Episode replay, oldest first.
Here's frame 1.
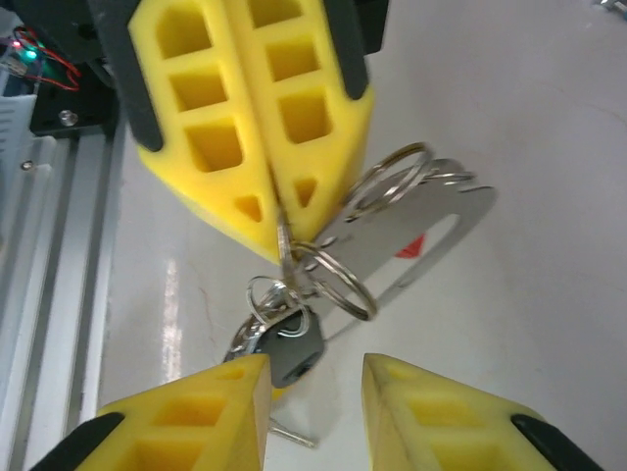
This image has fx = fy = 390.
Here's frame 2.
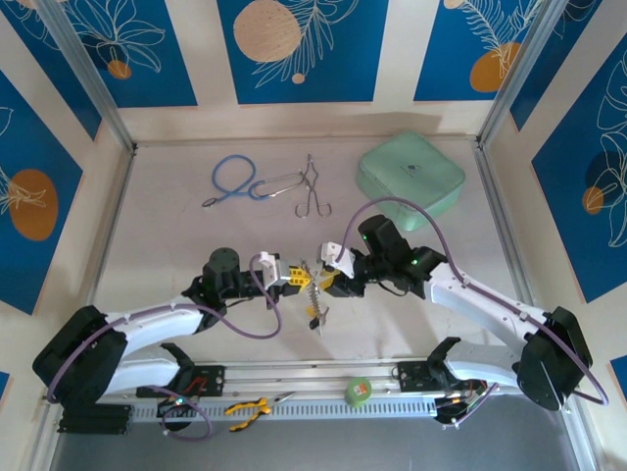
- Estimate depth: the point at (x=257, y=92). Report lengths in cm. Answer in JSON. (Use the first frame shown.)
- {"value_cm": 8}
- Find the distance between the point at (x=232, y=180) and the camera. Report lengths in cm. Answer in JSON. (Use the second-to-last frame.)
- {"value_cm": 8}
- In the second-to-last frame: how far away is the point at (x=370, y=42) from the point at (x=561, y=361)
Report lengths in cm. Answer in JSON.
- {"value_cm": 22}
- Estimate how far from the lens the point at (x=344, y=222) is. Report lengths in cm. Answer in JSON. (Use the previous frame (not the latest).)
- {"value_cm": 9}
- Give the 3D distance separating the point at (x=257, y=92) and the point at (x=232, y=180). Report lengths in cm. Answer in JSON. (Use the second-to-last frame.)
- {"value_cm": 2}
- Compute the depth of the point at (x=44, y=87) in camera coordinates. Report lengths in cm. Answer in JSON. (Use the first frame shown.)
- {"value_cm": 33}
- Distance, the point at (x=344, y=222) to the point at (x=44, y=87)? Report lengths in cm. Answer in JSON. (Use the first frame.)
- {"value_cm": 37}
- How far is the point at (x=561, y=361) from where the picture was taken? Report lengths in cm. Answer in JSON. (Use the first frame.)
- {"value_cm": 23}
